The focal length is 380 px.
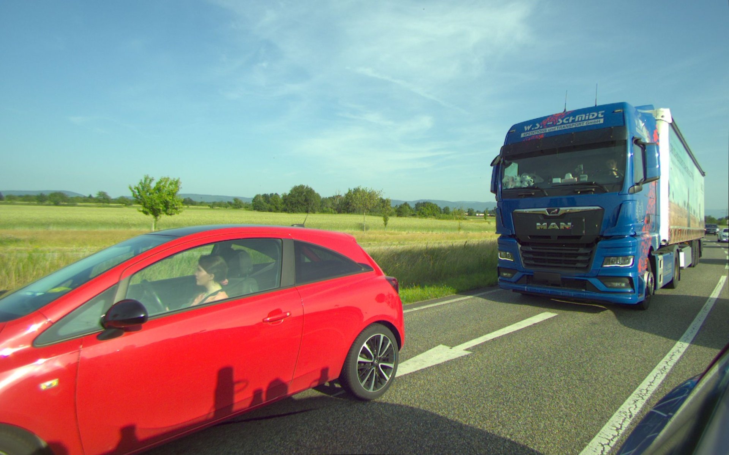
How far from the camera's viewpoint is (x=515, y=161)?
775cm

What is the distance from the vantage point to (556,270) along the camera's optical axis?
6903 millimetres

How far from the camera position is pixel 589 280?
6.59 metres

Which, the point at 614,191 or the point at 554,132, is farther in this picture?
the point at 554,132

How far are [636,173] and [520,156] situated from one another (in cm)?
209

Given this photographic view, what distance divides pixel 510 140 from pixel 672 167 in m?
3.65

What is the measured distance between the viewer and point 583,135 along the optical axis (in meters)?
6.77

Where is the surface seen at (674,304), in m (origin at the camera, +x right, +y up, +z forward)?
(6.00, -1.50, 7.20)

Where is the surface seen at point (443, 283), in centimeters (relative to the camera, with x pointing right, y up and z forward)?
(212, -147, 954)

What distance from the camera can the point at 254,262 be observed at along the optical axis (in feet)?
9.41

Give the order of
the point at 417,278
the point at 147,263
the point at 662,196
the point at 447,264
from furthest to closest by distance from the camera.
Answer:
the point at 447,264, the point at 417,278, the point at 662,196, the point at 147,263

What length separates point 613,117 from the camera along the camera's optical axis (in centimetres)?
655

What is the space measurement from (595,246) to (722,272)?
31.1ft

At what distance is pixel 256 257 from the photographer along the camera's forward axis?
2848 mm

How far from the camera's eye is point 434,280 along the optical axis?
11.2 m

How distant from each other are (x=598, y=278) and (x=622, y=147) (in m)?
2.17

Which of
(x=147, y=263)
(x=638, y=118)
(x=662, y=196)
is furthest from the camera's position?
(x=662, y=196)

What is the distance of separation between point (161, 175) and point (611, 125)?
25416mm

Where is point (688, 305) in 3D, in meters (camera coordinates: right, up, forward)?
(6.17, -1.48, 7.07)

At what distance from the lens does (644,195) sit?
21.3 ft

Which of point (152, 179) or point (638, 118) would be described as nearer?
point (638, 118)

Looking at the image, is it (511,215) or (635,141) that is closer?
(635,141)

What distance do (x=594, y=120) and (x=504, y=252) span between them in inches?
113
